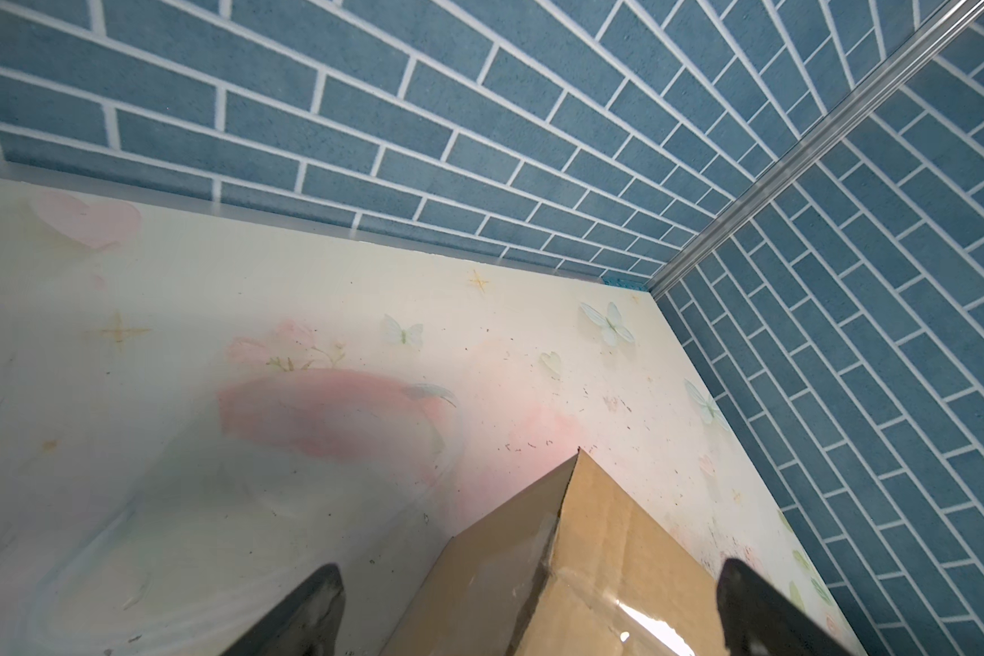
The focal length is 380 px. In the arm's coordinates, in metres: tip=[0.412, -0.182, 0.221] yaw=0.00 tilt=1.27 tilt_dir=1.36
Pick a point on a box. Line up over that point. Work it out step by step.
Box: at (566, 582)
Spot straight below the gripper: below the image
Error right in the image ~ 0.045 m
Error up in the image ~ 0.013 m
Image right, in the arm's axes = (cos(yaw), sin(yaw)) = (cos(0.00), sin(0.00)) = (1.000, 0.000)
Image up, in the arm's axes = (-sin(yaw), cos(yaw)) = (0.000, 1.000)
Move = error right * image right + error up * image up = 0.045 * (1.000, 0.000) + 0.013 * (0.000, 1.000) = (0.045, 0.013) m
Goal = tip + move = (0.412, -0.182) + (0.045, 0.013) = (0.457, -0.169) m
Distance to move = sqrt(0.045**2 + 0.013**2) = 0.047 m
Lined up before the move (within 0.02 m)? 0.047 >= 0.02, so no
